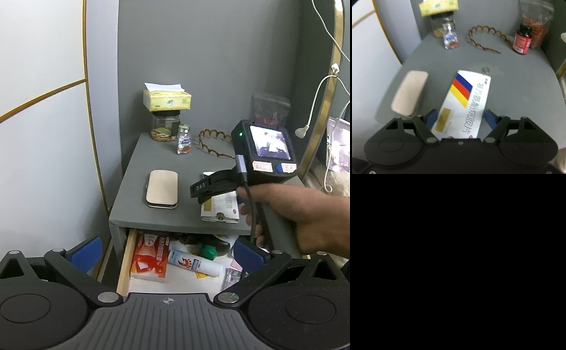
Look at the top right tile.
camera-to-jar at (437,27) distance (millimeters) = 328
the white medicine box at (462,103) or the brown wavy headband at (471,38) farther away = brown wavy headband
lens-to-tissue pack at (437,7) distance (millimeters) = 243
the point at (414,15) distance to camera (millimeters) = 367
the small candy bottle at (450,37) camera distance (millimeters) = 280
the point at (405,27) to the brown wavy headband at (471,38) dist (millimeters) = 342
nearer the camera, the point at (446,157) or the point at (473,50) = point at (446,157)
